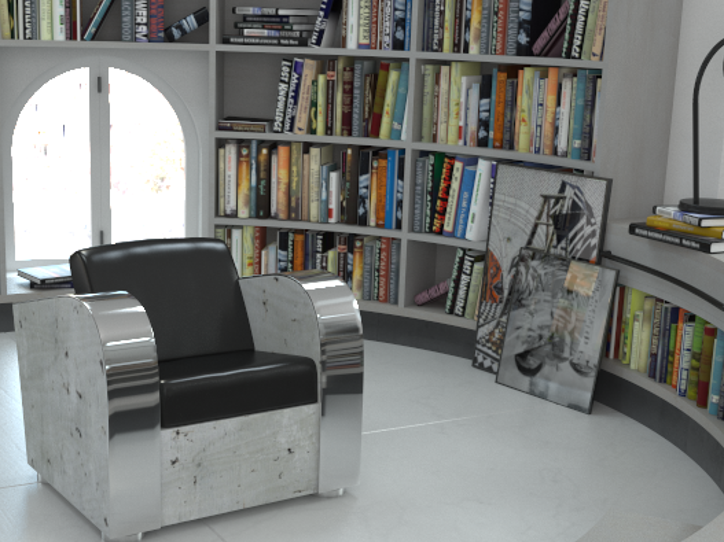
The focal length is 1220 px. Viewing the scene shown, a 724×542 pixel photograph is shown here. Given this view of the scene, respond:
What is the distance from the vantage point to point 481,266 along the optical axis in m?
5.16

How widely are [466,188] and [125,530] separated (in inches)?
95.7

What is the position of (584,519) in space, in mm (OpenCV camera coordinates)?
(653, 731, 3579)

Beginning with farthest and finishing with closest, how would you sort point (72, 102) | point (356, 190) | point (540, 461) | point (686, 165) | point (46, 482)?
point (72, 102)
point (356, 190)
point (686, 165)
point (540, 461)
point (46, 482)

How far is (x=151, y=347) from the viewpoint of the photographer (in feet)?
10.5

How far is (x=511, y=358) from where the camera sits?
4857mm

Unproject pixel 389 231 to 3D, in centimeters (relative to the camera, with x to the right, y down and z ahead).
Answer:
(12, -17, 536)

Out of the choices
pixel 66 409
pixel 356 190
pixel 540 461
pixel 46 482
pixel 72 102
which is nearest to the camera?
pixel 66 409

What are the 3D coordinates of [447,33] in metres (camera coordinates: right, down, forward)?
(0.35, -0.99, 5.12)

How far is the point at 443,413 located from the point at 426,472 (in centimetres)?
62

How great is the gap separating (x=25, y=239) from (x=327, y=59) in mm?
25768

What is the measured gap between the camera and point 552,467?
3.99m

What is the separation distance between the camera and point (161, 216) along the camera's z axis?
105 ft

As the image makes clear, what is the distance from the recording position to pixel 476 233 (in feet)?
16.9

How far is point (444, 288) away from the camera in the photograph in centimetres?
533

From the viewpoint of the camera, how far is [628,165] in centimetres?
470

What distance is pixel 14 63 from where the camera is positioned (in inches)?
218

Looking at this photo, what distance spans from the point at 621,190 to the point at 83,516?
7.90ft

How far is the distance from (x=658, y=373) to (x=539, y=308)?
58 cm

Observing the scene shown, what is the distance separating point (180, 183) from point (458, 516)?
95.6 feet

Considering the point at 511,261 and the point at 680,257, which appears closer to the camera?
the point at 680,257

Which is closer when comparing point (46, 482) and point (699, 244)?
point (46, 482)

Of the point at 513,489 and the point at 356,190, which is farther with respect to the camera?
the point at 356,190
